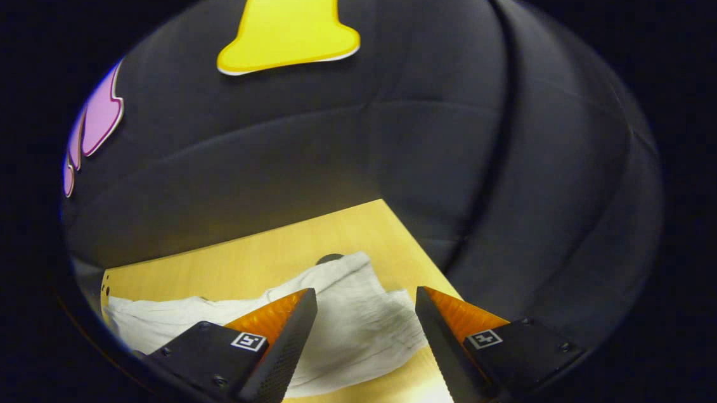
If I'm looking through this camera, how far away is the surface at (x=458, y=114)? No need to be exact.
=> 30 cm
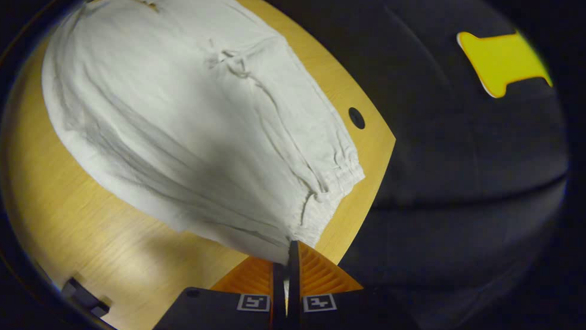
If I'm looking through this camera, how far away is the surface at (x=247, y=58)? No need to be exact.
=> 22 cm
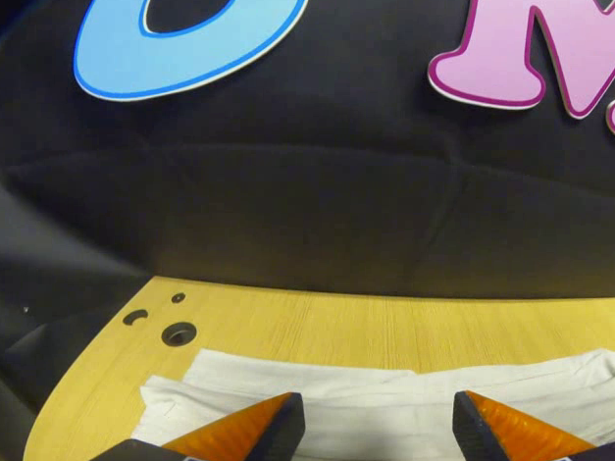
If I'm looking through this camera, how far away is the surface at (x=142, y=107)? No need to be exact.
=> 29 cm
